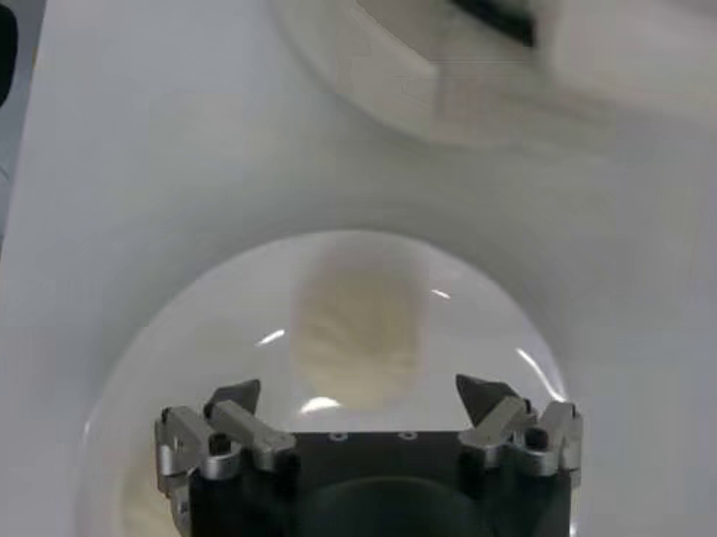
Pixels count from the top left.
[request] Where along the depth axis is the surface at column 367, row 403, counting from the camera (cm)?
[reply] Looks like 31.5 cm.
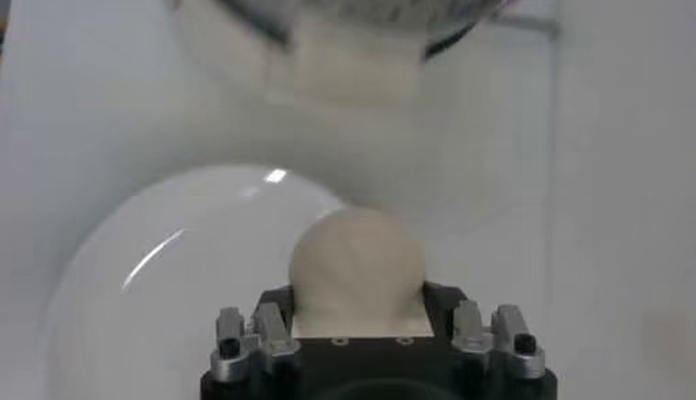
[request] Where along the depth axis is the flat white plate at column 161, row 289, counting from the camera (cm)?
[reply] Looks like 39.8 cm.
